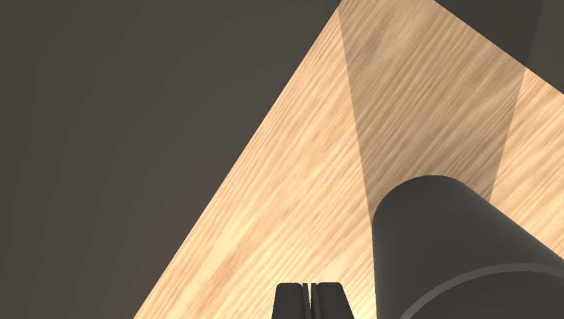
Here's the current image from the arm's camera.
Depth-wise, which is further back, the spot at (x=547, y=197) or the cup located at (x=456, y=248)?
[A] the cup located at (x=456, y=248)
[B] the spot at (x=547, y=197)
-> B
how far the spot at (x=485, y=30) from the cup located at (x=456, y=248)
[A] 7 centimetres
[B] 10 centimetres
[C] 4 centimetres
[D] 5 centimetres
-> B
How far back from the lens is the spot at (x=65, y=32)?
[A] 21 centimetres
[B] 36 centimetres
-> A
